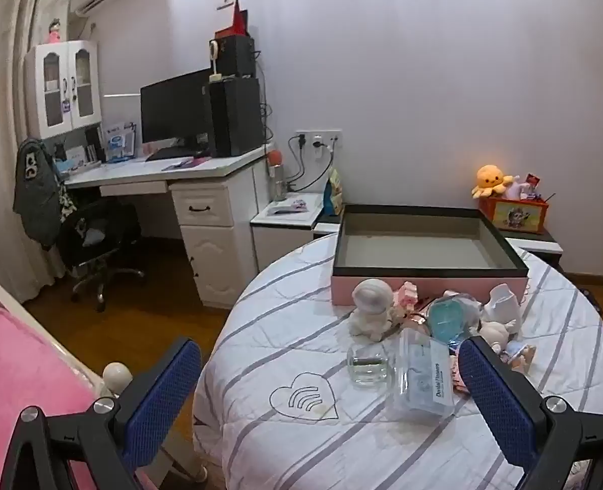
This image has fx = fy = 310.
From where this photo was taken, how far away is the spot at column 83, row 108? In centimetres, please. 174.5 centimetres.
